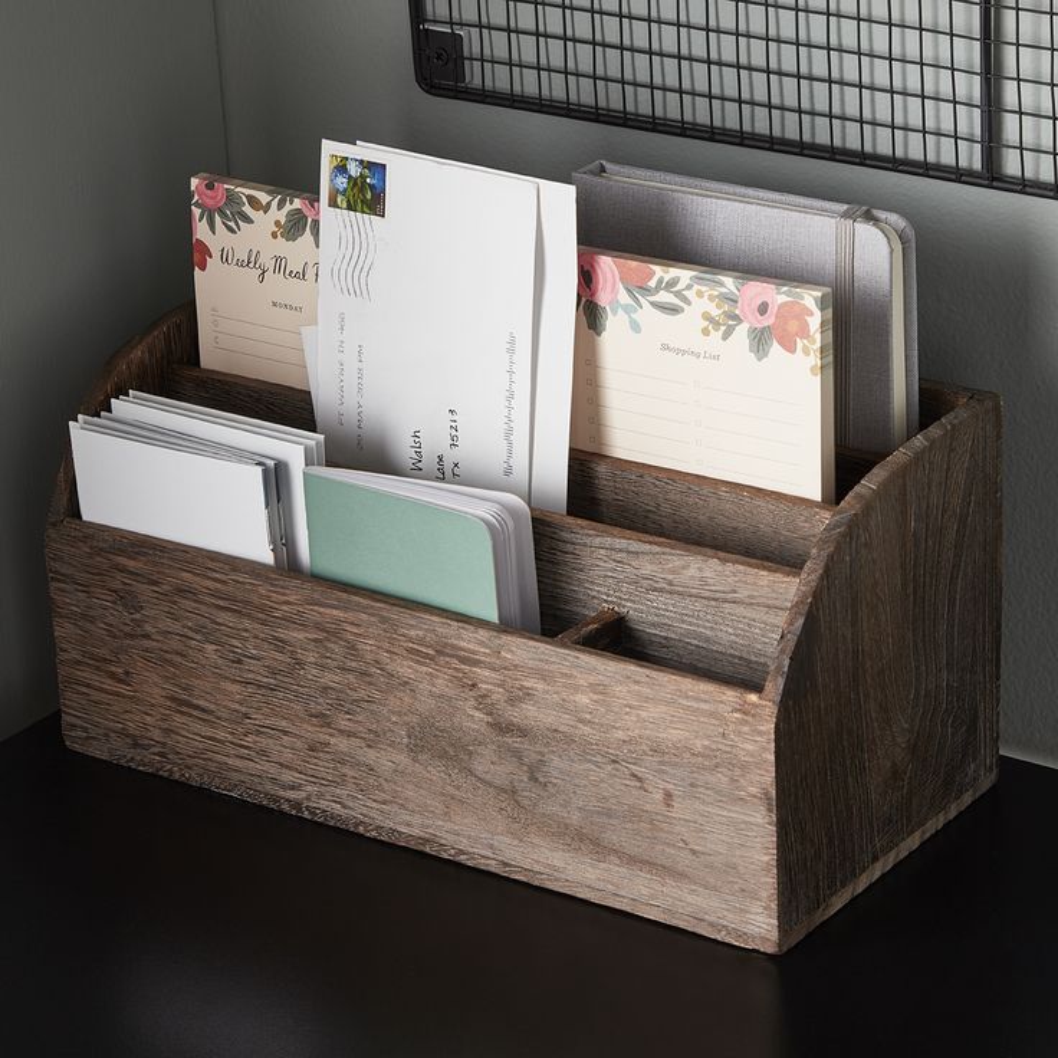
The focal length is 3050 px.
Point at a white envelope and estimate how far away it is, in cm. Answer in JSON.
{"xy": [546, 328], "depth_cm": 153.5}
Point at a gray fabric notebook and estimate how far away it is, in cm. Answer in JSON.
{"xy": [787, 256], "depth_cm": 152.4}
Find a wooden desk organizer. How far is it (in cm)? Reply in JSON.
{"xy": [608, 718], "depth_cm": 145.1}
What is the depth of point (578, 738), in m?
1.465
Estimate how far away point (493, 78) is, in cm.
169.8
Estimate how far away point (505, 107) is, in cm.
169.8
